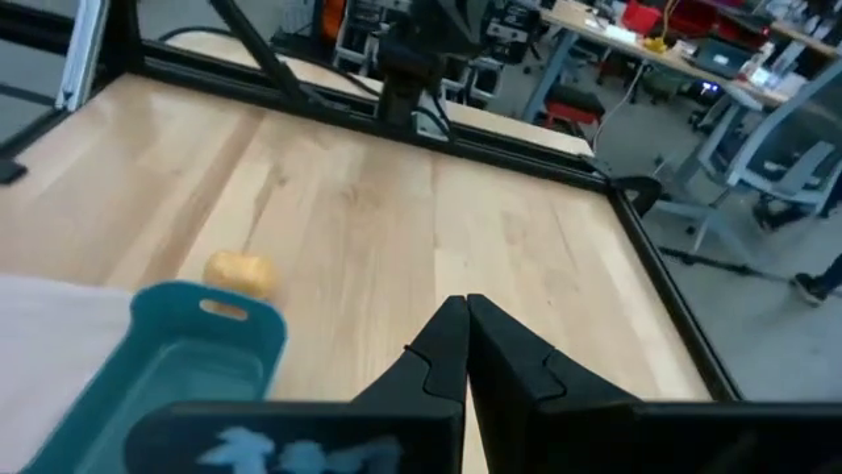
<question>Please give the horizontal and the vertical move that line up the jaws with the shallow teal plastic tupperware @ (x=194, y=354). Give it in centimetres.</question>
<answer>left by 18; down by 13</answer>
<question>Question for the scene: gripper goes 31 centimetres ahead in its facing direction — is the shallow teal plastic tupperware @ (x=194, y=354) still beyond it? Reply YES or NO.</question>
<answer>NO</answer>
